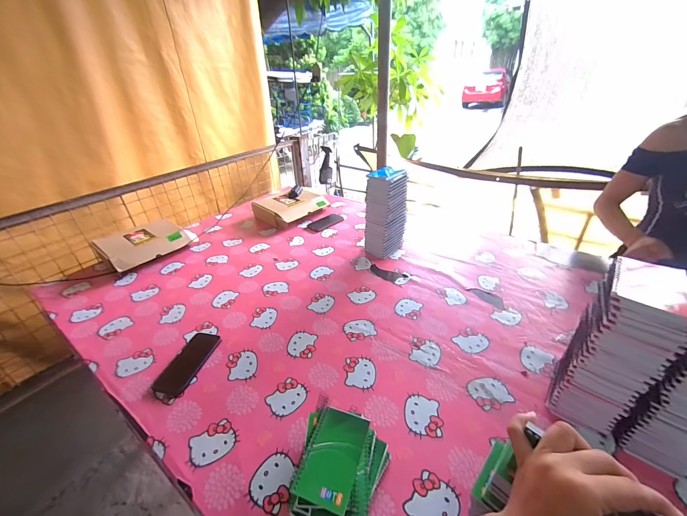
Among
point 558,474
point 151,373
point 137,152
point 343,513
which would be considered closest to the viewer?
point 558,474

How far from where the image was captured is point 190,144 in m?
1.660

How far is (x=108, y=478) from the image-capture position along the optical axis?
4.231 feet

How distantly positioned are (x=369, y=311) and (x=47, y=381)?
1.317 meters

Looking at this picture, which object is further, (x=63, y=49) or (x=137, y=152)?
(x=137, y=152)

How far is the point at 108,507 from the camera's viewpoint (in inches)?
47.12

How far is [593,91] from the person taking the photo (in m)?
1.424

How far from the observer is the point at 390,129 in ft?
8.366

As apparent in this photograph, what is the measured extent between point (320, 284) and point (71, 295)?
0.839 m

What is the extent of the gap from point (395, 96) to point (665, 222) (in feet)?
5.651

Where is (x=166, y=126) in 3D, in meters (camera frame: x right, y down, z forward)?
(-0.915, -0.680, 1.529)

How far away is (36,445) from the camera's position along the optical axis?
117.4 cm

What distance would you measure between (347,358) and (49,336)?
1.212m

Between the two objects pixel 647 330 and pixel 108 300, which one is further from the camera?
pixel 108 300

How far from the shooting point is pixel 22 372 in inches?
49.69

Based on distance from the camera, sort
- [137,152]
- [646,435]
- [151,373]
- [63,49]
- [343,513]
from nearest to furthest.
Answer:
[343,513] → [646,435] → [151,373] → [63,49] → [137,152]

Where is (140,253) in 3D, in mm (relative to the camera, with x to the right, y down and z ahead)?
(-735, -16, 1068)

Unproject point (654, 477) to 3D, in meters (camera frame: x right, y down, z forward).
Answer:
(0.501, 0.353, 0.476)

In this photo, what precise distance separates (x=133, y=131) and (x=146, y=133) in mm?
58

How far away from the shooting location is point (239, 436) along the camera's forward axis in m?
0.563

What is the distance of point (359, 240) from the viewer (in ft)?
3.904

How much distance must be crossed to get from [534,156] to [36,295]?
2.166 m
